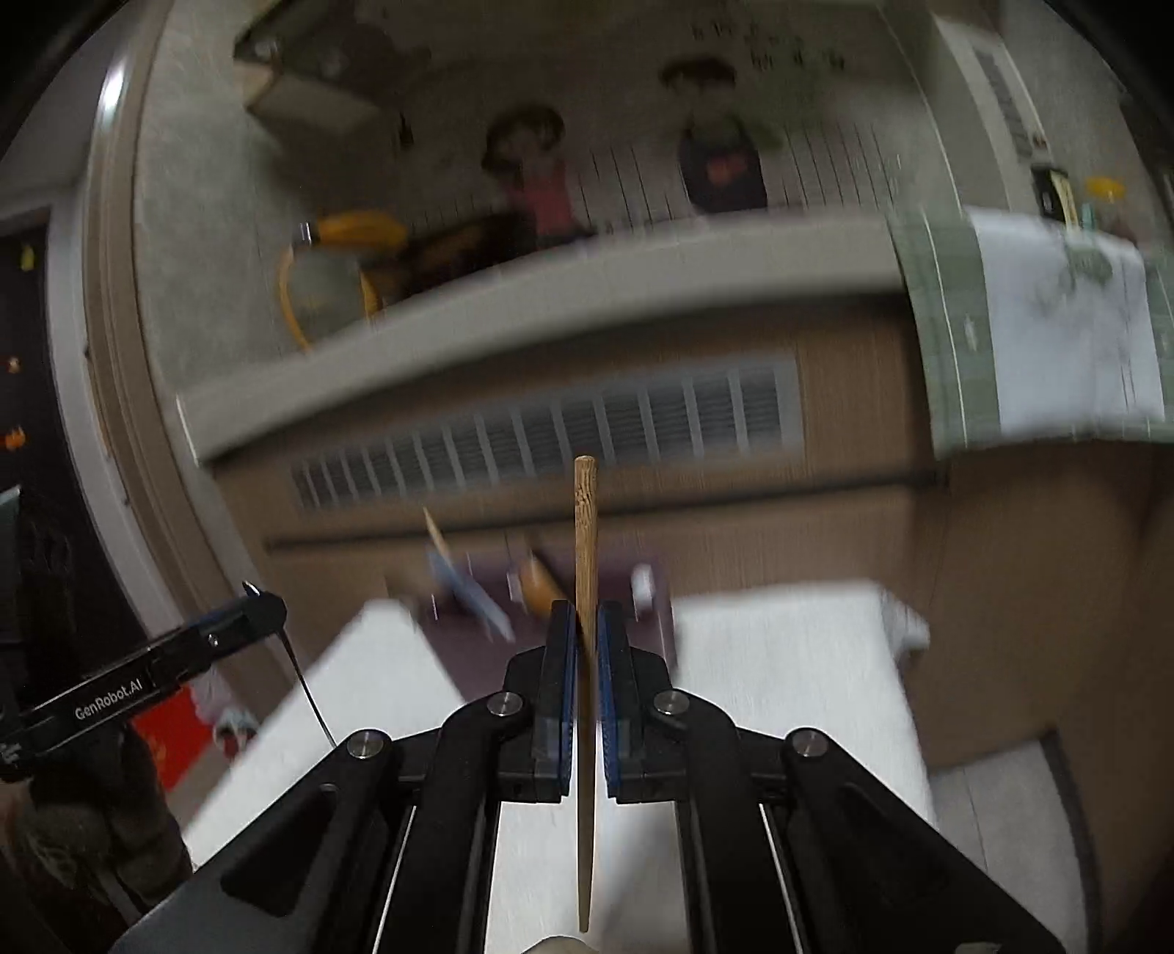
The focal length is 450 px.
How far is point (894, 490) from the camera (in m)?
0.34
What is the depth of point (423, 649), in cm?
45.0
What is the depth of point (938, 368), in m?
0.25
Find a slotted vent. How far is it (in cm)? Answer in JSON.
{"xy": [706, 412], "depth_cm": 35.3}
